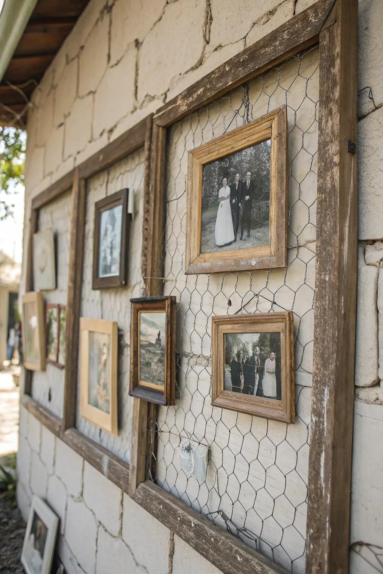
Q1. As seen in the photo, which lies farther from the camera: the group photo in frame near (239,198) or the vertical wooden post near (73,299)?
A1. The vertical wooden post

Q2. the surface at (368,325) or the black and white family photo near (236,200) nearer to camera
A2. The surface at (368,325)

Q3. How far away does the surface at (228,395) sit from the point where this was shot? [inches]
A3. About 45.8 in

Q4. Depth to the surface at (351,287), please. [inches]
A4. About 39.0 in

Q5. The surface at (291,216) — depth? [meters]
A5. About 1.091 m

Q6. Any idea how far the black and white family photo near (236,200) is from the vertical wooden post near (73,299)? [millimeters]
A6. About 916 mm

